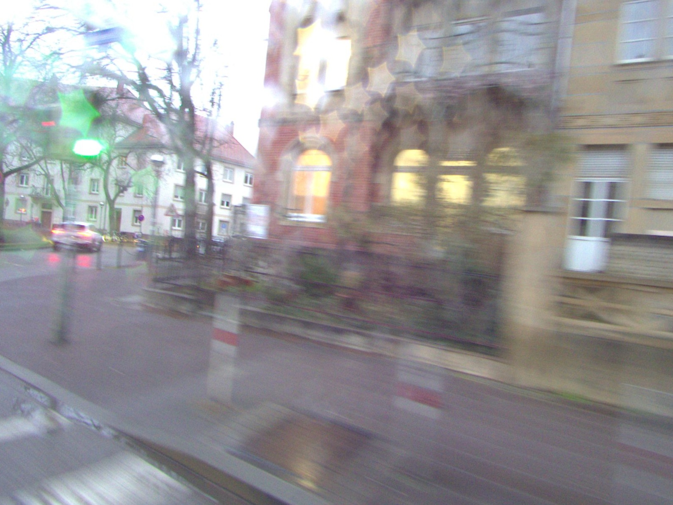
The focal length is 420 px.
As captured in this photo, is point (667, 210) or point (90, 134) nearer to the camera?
point (90, 134)

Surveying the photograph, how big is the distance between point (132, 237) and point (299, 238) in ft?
134

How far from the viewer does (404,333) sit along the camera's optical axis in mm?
5731

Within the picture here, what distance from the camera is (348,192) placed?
10403 millimetres

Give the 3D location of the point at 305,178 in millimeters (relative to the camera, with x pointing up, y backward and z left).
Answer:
(2357, -13862, 1035)

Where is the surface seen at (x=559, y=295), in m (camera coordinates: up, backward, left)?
(-0.48, -4.77, -2.58)

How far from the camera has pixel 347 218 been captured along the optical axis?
9.77m

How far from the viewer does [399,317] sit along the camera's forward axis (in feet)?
21.1

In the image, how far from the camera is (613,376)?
445cm

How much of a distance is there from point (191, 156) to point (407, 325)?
1428cm

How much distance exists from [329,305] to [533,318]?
11.9ft

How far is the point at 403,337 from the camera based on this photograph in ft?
18.5

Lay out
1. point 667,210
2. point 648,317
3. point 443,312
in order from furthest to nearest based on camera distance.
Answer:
point 667,210
point 443,312
point 648,317

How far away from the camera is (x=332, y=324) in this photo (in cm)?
623

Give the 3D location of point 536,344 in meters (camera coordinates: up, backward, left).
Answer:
(-1.02, -4.73, -2.31)

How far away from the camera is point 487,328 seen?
217 inches

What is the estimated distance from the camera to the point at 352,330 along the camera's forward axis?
585cm

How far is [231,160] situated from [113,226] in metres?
14.2

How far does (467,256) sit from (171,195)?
44.1m

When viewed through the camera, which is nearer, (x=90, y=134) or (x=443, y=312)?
(x=90, y=134)

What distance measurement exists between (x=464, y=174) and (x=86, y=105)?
4.94 metres

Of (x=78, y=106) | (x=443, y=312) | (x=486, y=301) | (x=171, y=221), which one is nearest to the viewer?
(x=78, y=106)

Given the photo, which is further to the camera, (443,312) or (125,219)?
(125,219)
